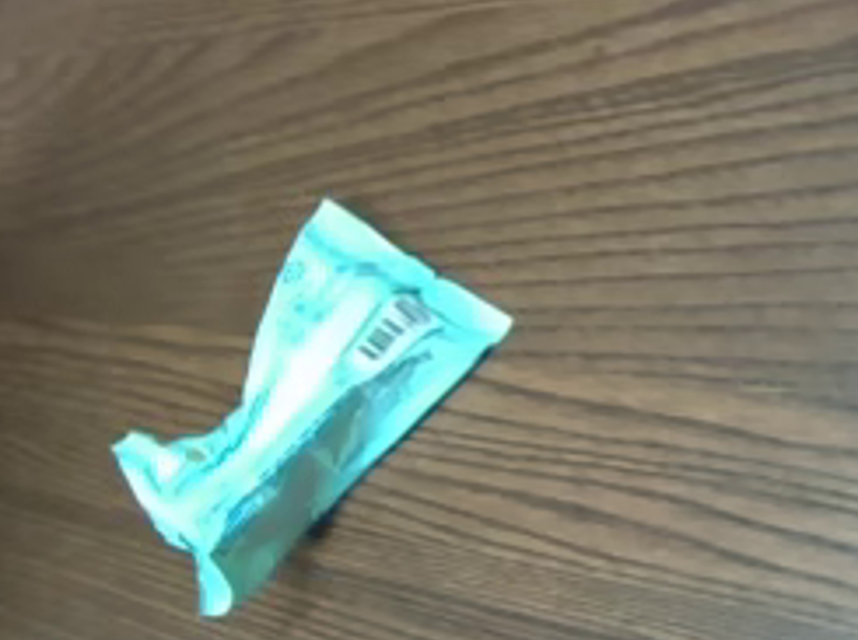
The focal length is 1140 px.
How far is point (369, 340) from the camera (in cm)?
34.2
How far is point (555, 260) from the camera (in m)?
0.348
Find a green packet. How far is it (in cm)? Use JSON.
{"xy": [372, 337], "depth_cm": 34.3}
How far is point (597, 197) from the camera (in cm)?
34.4
